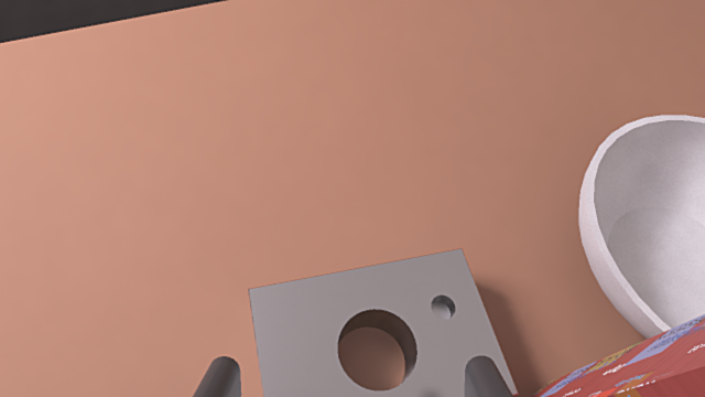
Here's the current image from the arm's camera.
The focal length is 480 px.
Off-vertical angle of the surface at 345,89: 90 degrees
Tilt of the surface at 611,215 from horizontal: 33 degrees
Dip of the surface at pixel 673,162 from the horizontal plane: 55 degrees
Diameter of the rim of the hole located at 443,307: 0.4 in
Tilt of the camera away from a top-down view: 32 degrees
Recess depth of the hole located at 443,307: 0.3 in
